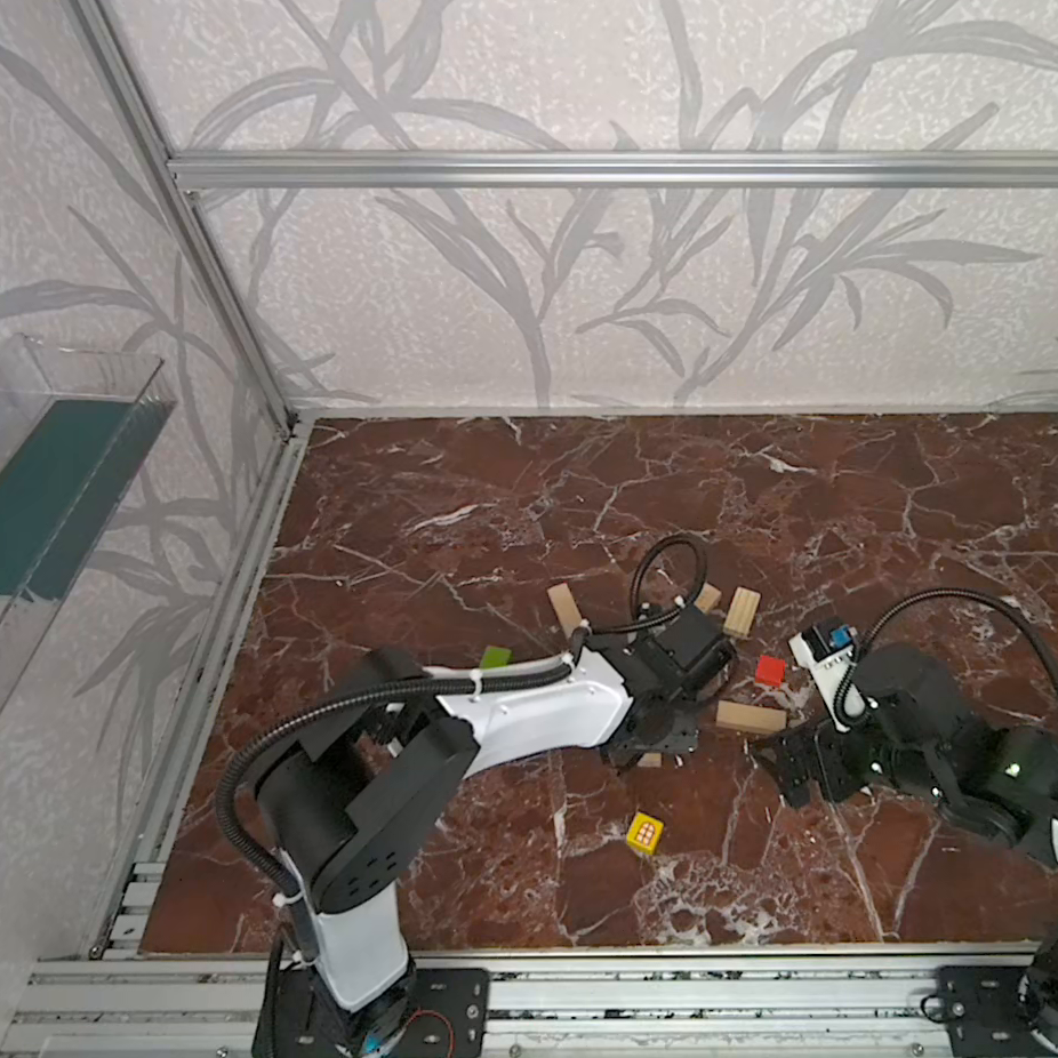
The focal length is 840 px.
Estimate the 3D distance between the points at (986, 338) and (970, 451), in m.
0.162
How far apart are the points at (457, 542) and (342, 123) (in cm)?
51.2
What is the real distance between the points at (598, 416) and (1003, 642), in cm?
62.7
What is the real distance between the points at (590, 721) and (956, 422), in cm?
84.9
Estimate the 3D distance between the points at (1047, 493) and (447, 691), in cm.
93.6
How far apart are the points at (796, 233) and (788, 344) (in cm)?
18.2
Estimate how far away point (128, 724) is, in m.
0.926
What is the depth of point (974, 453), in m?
1.202
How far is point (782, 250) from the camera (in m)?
1.081
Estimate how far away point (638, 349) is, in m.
1.204
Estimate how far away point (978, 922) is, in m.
0.809
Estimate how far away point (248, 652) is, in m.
0.994
